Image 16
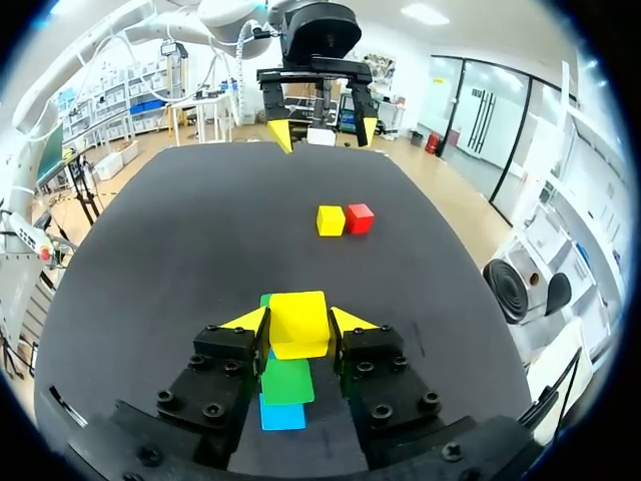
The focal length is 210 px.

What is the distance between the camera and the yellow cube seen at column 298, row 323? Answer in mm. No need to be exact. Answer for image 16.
96 millimetres.
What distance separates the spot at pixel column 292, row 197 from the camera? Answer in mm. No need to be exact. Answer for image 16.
349 millimetres.
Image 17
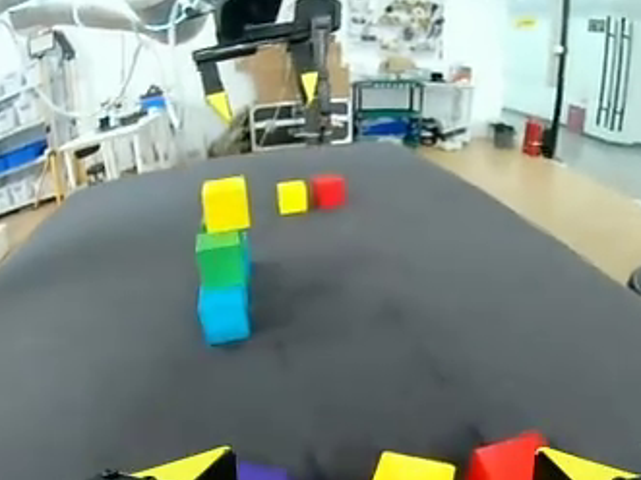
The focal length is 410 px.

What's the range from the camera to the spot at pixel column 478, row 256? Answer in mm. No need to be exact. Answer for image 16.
The camera is 1476 millimetres from the spot at pixel column 478, row 256.
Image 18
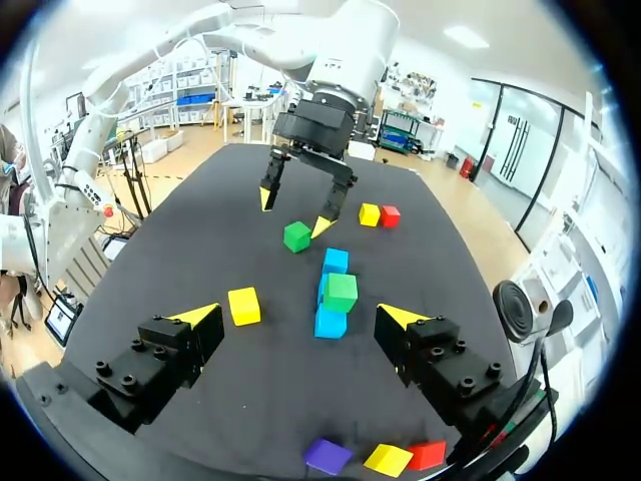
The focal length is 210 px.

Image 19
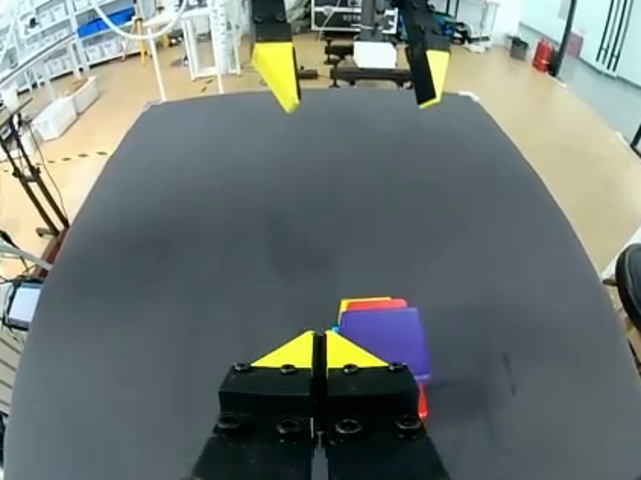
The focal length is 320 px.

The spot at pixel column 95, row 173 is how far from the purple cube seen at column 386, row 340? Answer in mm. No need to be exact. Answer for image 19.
Best guess: 2137 millimetres.
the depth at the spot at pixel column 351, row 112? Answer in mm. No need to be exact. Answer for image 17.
Its depth is about 4065 millimetres.
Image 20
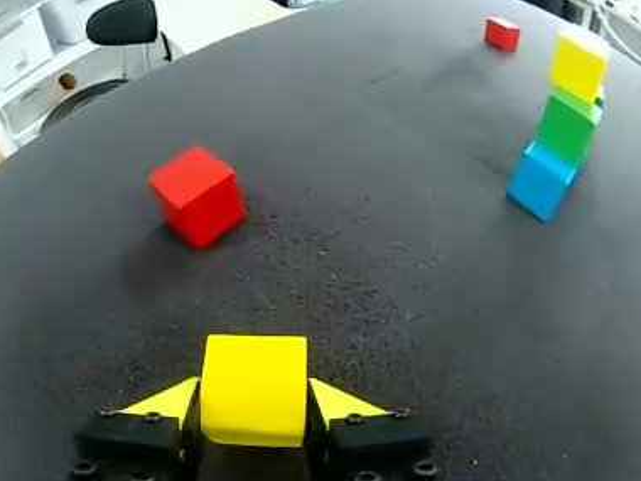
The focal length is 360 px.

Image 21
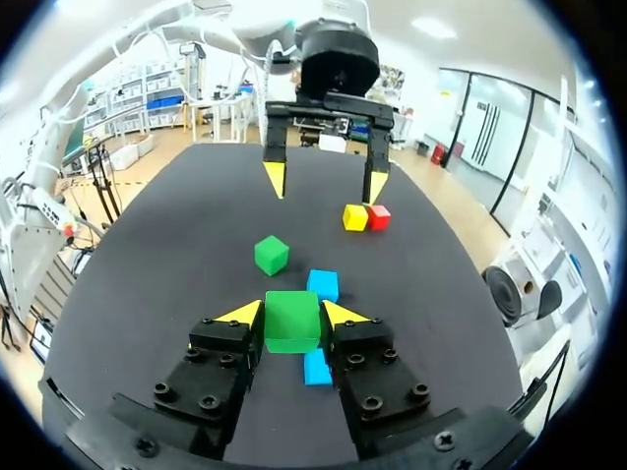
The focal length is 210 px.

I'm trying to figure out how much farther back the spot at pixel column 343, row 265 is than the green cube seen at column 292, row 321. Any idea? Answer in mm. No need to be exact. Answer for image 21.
It's 173 millimetres deeper.
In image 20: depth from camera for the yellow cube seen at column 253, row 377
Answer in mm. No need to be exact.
98 millimetres, roughly.
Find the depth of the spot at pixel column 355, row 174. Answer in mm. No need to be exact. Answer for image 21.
Roughly 503 millimetres.
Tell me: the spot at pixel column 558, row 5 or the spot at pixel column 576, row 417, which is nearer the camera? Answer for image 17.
The spot at pixel column 576, row 417 is nearer.
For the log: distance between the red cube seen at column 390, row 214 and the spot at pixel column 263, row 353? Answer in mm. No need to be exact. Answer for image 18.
My estimate is 318 millimetres.
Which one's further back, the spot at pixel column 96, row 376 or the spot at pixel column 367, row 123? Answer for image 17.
The spot at pixel column 367, row 123, by depth.
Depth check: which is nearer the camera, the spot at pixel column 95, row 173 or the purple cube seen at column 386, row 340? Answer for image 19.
The purple cube seen at column 386, row 340 is closer to the camera.
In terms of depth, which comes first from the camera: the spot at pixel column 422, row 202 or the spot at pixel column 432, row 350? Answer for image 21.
It's the spot at pixel column 432, row 350.
